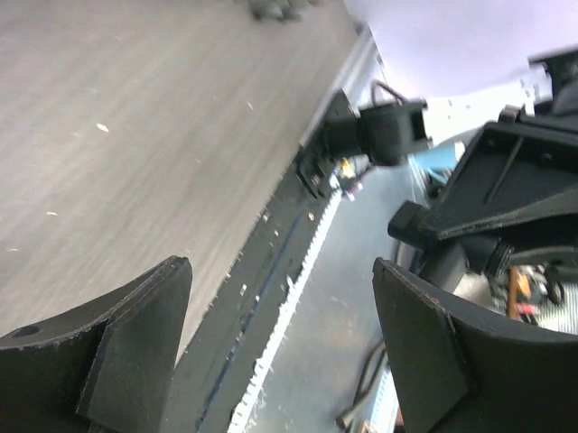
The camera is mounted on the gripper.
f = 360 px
Is pixel x=106, y=304 located more distant from the camera compared to pixel x=193, y=363? Answer: no
depth of pixel x=356, y=51
Tell me briefly. Answer: 66.0 cm or so.
Am I right that pixel x=122, y=303 is closer to the camera than pixel x=225, y=249, or not? Answer: yes
What's the distance to pixel x=3, y=139 from the camera position? Tell me briefly. Answer: Approximately 23.7 cm.
Depth of pixel x=308, y=24 from the viewer? Tell me briefly. Answer: Close to 53.7 cm.
